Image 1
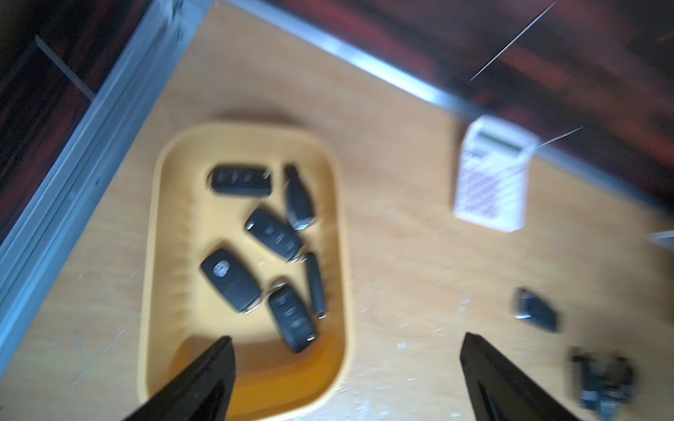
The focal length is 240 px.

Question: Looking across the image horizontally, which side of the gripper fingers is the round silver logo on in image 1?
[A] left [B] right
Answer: [A] left

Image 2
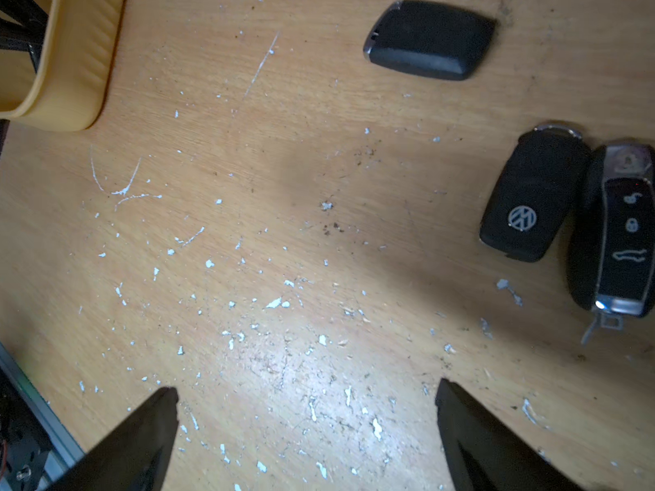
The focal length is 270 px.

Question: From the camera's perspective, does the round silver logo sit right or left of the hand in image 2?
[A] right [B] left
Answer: [A] right

